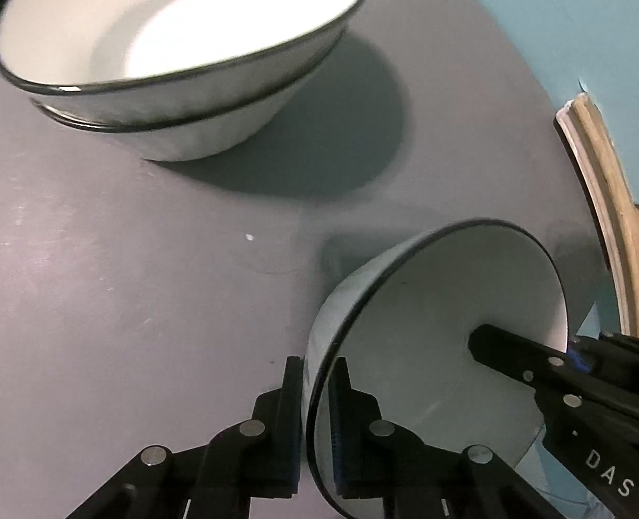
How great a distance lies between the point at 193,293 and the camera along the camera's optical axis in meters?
0.12

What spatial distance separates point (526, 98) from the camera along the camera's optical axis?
0.18 metres

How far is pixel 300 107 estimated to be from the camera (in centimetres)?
13.3

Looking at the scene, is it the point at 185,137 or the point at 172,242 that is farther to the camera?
the point at 172,242

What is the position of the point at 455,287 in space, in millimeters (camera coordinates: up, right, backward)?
(-11, 58, -129)

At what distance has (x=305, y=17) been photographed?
0.322ft

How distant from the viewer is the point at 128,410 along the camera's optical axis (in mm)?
105

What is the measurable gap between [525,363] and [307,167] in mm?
122

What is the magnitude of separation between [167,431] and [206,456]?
0.06 m

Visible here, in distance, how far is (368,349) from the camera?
130 millimetres

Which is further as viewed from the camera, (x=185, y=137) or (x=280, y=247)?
(x=280, y=247)

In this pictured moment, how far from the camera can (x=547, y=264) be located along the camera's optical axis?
108mm

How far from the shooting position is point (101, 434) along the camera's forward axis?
99 millimetres

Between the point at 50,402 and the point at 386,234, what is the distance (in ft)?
0.57

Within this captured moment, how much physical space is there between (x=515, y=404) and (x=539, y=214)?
0.408 ft

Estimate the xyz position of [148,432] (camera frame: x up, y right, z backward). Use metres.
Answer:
(-0.072, -0.072, -0.106)

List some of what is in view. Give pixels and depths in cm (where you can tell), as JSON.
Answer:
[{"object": "round grey table", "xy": [106, 297], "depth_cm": 10.6}, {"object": "stacked bowls", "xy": [179, 52]}]

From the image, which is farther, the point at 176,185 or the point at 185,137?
the point at 176,185
